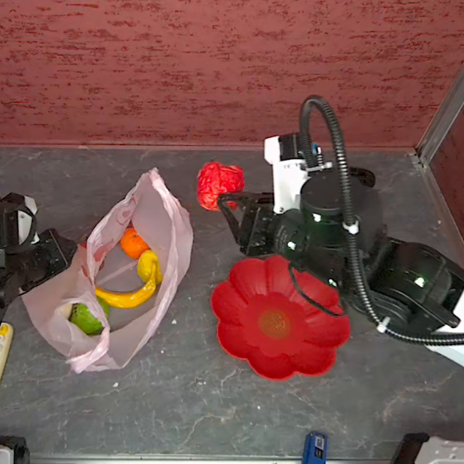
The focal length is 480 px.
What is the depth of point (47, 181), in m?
1.176
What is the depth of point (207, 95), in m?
1.136
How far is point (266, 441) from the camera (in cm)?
81.0
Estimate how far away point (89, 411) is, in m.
0.835
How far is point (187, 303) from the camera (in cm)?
96.7
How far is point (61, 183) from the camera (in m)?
1.177
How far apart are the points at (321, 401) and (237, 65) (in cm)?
69.9
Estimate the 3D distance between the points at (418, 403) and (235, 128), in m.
0.709
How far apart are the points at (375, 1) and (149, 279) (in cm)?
71.0
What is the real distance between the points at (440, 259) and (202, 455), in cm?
54.0
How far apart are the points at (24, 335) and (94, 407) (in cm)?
19.5
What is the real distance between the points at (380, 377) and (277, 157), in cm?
56.8
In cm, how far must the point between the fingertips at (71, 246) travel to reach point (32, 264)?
14.2
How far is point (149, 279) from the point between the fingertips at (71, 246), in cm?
17.5
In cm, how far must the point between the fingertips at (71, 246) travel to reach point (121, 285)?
17.6
